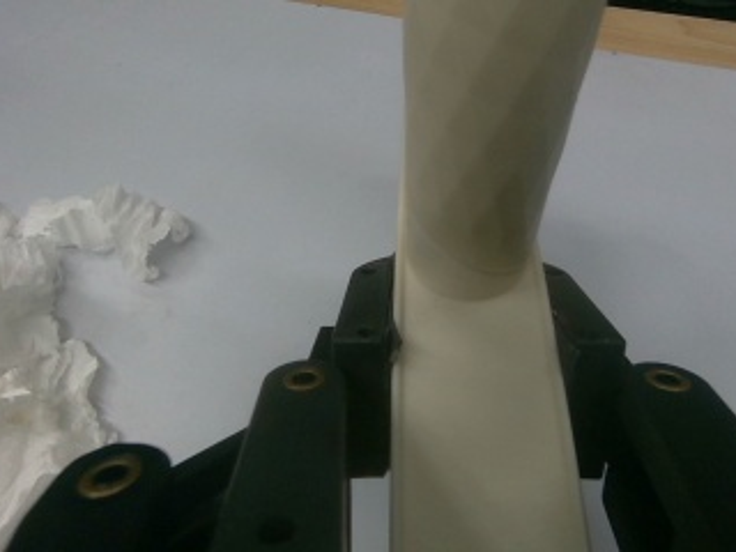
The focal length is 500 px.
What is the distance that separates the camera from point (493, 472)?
68mm

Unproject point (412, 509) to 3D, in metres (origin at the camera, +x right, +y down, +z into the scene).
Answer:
(0.006, 0.031, 0.067)

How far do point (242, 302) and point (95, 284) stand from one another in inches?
2.61

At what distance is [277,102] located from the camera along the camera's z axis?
28.6 cm

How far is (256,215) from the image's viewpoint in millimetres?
233

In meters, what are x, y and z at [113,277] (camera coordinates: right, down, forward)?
(-0.107, 0.000, 0.220)

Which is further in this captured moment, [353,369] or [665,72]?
[665,72]

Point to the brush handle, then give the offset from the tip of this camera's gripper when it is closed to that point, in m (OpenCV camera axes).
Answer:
(484, 286), offset (0.003, -0.005, -0.024)

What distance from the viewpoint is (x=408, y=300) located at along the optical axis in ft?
0.294

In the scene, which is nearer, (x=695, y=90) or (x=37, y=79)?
(x=695, y=90)

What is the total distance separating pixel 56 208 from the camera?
0.759 ft

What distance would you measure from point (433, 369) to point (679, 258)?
0.524 ft

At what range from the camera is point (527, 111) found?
2.45 inches

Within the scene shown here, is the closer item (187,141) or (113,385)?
(113,385)

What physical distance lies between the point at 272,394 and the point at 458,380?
0.094 ft

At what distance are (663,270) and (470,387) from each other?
0.493 feet

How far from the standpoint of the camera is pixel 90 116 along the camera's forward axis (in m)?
0.298

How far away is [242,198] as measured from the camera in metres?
0.240
